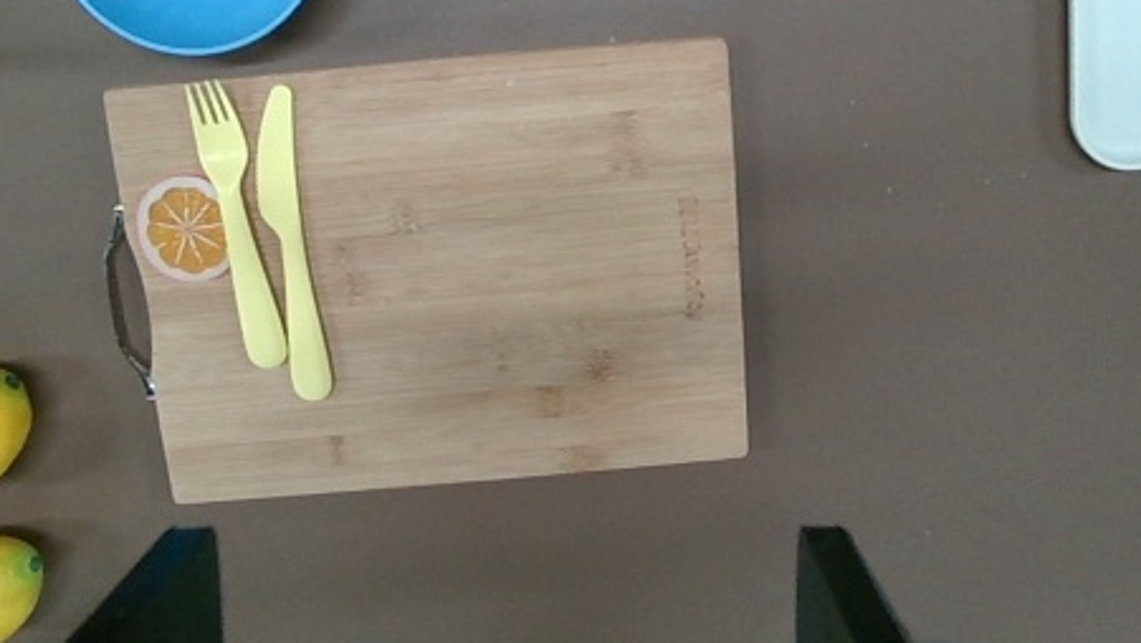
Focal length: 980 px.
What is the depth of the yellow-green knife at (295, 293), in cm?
54.0
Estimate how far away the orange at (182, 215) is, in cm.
53.4
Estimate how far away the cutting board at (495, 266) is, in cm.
53.5
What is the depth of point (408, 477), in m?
0.56
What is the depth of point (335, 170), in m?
0.52
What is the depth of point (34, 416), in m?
0.56
